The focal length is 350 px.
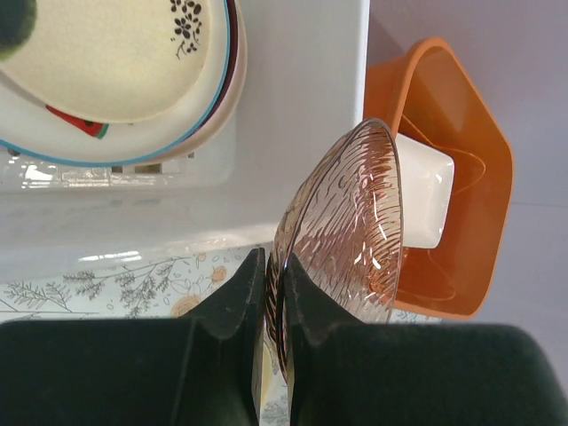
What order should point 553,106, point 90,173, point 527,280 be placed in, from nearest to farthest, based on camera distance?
point 90,173 → point 553,106 → point 527,280

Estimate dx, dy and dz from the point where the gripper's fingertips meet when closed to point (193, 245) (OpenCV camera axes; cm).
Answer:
(-4.4, -0.2, 4.1)

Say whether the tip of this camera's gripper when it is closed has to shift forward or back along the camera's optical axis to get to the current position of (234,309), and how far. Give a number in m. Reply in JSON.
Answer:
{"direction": "back", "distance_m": 0.066}

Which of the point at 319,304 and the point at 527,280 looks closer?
the point at 319,304

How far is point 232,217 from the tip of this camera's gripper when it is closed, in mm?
100

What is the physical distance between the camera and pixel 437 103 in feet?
1.496

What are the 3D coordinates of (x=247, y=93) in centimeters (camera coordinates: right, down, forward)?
(-3.0, -12.2, 34.5)

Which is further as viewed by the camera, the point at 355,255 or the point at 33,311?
the point at 33,311

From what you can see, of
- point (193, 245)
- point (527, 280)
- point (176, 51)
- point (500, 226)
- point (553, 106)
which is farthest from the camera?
point (527, 280)

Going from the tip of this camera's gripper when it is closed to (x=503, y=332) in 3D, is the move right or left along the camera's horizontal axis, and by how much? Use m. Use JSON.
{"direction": "right", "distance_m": 0.023}

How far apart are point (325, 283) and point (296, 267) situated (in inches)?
3.09

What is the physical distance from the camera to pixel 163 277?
1.188 feet

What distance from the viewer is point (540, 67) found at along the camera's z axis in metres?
0.400

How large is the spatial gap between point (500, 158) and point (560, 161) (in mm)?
146

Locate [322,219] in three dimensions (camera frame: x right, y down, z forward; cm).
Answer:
(2.3, 0.2, 17.9)

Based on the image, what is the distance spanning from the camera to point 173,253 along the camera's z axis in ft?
0.601

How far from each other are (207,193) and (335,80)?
0.527ft

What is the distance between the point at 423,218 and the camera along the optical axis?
541 millimetres

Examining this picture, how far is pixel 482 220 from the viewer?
0.577 metres

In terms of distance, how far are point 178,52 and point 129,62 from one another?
0.038 meters

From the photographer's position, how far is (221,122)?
1.046 feet

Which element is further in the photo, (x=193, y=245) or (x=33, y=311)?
(x=33, y=311)

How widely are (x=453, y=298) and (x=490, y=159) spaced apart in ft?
0.762

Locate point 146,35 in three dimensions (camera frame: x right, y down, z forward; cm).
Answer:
(-9.2, -12.8, 24.4)

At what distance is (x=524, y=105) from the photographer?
18.78 inches

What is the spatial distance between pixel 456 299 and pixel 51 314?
53.7 cm

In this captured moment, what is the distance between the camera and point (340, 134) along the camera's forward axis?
0.278 meters
